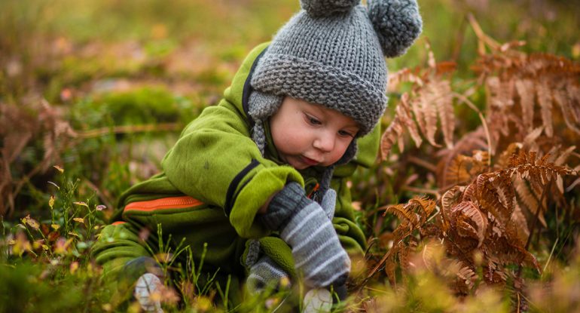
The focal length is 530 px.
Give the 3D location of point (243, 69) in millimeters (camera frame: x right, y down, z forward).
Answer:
(-212, -396, 2430)

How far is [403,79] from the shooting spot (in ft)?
11.0

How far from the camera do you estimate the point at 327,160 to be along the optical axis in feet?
7.49

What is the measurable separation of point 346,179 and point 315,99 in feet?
2.75

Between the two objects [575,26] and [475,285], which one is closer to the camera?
[475,285]

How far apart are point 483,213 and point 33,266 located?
1.75m

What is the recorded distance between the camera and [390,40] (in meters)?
2.39

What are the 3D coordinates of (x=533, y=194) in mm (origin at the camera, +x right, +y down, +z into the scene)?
(1330, 206, 2904)

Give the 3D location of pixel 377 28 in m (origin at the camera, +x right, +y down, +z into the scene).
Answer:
(0.40, -0.58, 2.40)

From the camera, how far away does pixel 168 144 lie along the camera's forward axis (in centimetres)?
373

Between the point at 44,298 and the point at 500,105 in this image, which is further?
the point at 500,105

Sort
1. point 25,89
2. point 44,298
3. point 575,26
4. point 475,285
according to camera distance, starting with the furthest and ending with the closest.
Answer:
point 575,26 > point 25,89 > point 475,285 > point 44,298

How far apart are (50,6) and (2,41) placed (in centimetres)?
196

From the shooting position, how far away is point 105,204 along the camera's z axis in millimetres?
3104

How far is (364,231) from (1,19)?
180 inches

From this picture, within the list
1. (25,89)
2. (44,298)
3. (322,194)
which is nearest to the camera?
(44,298)

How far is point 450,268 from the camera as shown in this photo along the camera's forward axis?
6.63 feet

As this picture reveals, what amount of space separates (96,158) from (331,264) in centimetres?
219

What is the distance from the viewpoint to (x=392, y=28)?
235cm

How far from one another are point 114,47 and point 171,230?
179 inches

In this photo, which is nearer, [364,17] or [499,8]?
[364,17]

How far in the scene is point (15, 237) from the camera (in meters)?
2.75

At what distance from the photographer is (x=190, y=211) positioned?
2.27 m
